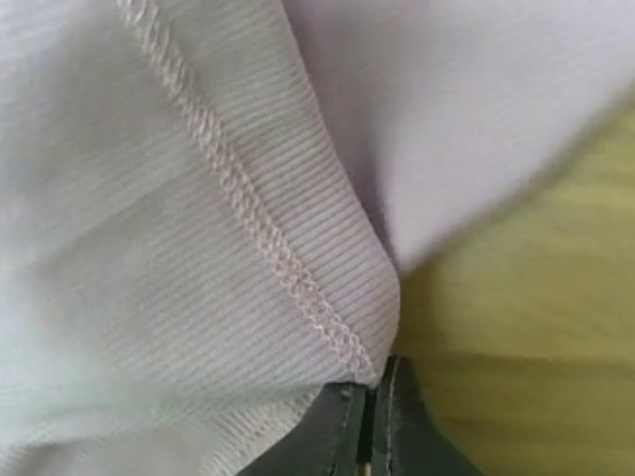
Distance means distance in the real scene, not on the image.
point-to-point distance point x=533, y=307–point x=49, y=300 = 3.3in
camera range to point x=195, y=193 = 5.0in
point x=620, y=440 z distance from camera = 5.3in
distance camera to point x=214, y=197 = 5.0in
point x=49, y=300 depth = 5.0in
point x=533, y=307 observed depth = 5.4in
